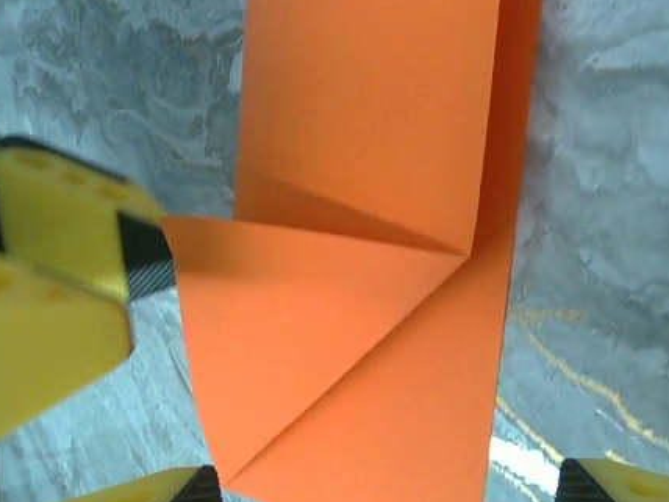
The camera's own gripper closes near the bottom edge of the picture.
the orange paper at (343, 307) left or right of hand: Left
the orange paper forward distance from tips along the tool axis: 6 cm
